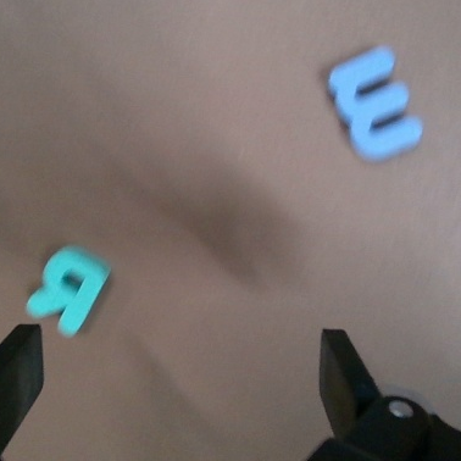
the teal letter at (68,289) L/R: left
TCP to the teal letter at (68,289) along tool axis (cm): 3.7
